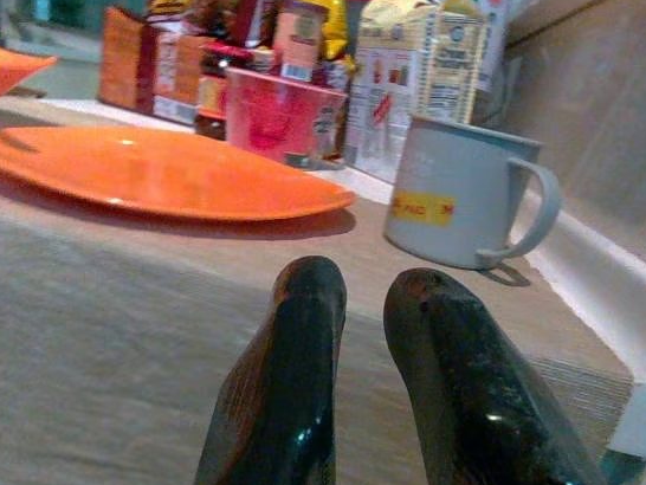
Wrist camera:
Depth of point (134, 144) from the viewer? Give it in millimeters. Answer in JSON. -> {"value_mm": 389}
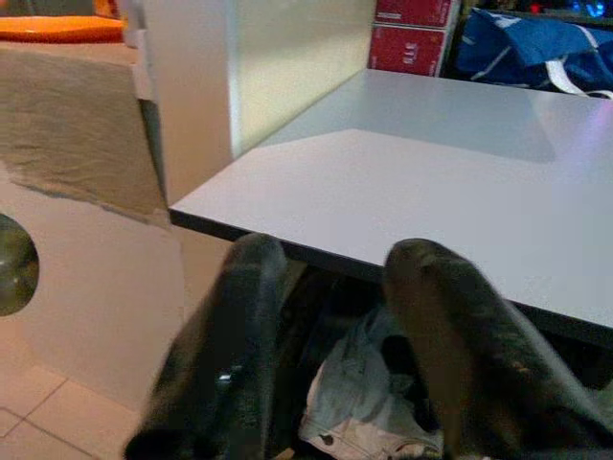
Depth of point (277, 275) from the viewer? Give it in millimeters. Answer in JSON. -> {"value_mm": 84}
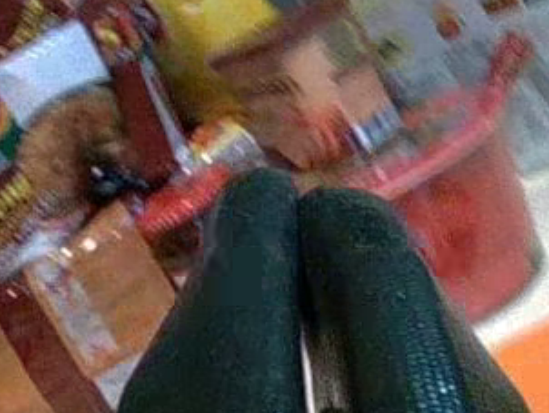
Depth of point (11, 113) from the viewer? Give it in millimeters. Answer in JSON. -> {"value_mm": 416}
